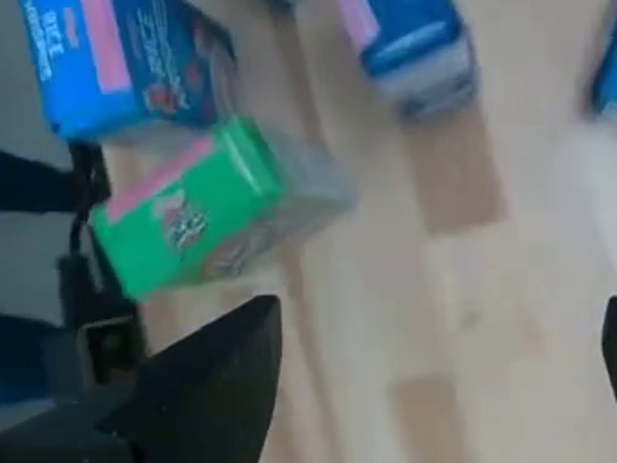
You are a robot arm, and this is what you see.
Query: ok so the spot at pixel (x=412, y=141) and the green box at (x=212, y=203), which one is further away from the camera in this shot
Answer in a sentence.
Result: The spot at pixel (x=412, y=141) is further.
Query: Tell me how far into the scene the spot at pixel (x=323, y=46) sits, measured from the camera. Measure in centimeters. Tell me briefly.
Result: Somewhere near 34.3 cm.
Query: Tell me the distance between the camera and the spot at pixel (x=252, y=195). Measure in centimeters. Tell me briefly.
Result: Roughly 22.5 cm from the viewpoint.
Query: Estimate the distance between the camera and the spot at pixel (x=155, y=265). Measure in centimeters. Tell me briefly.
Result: Somewhere near 23.7 cm.
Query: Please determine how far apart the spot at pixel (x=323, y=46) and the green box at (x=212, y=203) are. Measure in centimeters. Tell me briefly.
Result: approx 15.6 cm
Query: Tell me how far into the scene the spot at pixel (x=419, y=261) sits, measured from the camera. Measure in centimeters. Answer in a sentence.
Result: The spot at pixel (x=419, y=261) sits about 32.6 cm away.
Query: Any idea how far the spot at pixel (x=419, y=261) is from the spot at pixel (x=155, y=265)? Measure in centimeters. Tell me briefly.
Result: About 15.0 cm.
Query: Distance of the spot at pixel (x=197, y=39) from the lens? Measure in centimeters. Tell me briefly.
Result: Maybe 32.5 cm.
